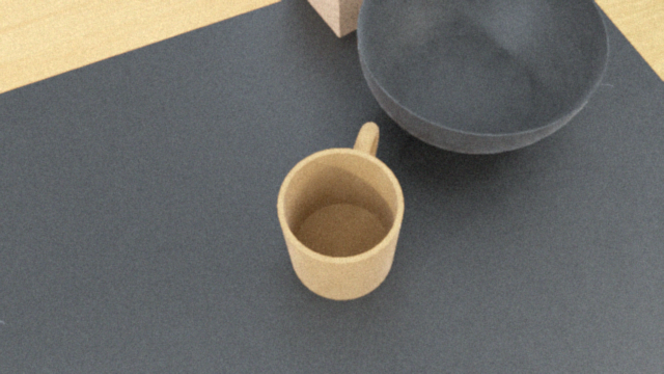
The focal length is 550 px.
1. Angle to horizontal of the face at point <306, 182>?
90 deg.
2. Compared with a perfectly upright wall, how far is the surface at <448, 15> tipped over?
38 deg.
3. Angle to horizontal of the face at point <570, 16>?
75 deg.
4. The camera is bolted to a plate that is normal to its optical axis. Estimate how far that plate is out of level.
26 deg.
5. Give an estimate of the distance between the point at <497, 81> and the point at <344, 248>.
18 cm.
